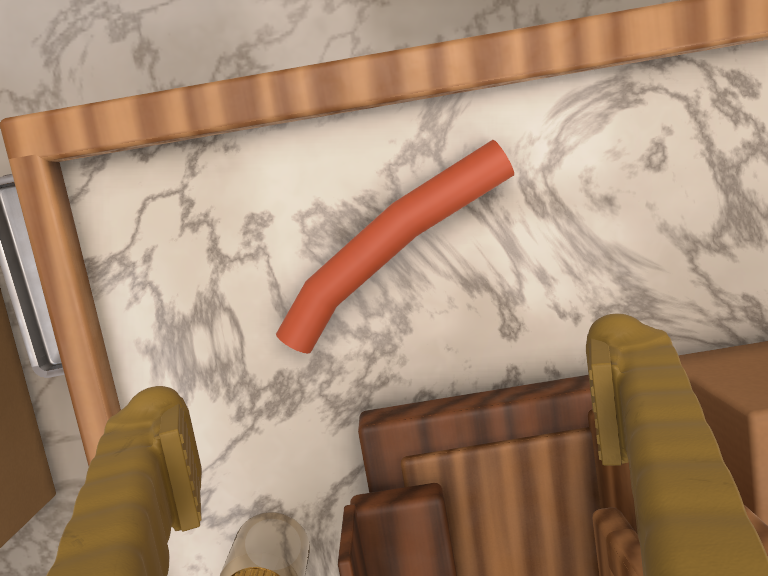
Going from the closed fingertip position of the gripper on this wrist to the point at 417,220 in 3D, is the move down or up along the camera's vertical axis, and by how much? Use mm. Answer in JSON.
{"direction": "up", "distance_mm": 111}

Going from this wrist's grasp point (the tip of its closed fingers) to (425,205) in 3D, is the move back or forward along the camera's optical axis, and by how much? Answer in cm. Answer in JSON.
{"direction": "forward", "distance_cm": 41.9}

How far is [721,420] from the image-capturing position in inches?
23.56

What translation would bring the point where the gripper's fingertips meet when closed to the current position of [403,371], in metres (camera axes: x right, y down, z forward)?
(0.020, 0.054, 0.494)

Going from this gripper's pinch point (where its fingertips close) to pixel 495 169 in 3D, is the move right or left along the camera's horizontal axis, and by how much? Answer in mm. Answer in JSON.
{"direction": "right", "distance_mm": 111}

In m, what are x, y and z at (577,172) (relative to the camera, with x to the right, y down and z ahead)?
(0.210, -0.126, 0.687)

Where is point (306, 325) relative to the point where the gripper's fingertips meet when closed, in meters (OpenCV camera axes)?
(-0.084, -0.002, 0.440)

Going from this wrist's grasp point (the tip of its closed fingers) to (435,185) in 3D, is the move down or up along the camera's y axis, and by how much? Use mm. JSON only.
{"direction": "up", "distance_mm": 147}

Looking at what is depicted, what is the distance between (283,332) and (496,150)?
292 mm

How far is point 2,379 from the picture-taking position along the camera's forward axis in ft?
4.726

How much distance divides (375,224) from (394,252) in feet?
0.117

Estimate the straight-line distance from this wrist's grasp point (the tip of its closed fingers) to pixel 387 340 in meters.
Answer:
0.488

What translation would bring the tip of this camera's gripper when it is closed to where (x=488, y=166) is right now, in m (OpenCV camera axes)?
(0.104, -0.165, 0.413)

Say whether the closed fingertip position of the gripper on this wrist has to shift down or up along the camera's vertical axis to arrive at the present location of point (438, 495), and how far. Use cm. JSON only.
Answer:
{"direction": "down", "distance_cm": 17.1}

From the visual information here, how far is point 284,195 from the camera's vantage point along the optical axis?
0.690 metres

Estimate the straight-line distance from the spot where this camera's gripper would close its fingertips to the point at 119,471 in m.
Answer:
0.095

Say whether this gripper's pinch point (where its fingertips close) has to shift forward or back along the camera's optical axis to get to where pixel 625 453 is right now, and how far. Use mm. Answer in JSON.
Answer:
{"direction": "back", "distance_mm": 42}

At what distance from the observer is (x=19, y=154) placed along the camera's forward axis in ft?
2.139

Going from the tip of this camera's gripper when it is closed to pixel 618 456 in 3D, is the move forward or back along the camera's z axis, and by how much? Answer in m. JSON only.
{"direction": "back", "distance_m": 0.041}

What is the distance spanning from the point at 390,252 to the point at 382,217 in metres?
0.037
